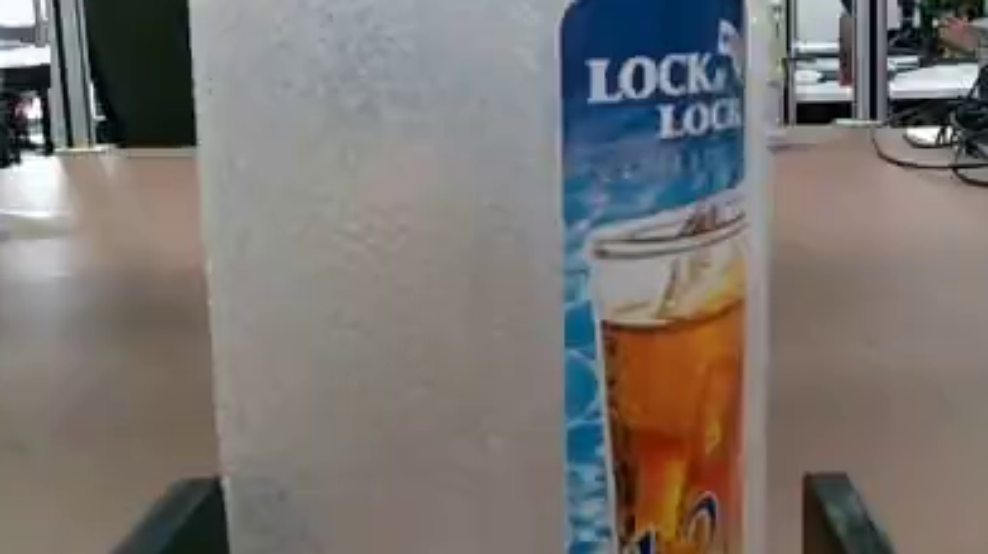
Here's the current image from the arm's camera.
I can touch the bottle with my fingertips by moving 0.3 cm left, 5.6 cm up and 3.1 cm back.
